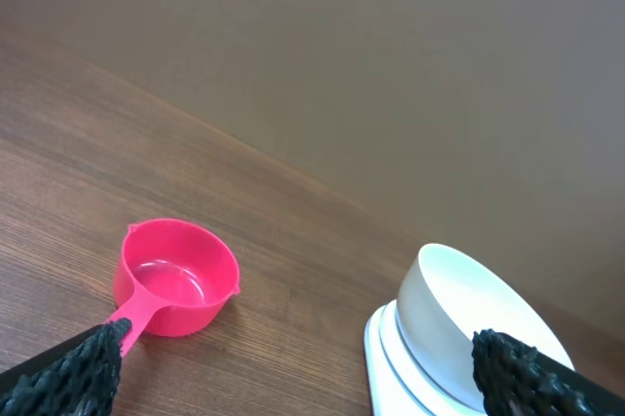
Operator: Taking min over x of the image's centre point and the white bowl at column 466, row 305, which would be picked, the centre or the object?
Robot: the centre
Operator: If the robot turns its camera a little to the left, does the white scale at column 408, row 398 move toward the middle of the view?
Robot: no
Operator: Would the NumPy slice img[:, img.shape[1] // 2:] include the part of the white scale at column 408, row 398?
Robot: yes
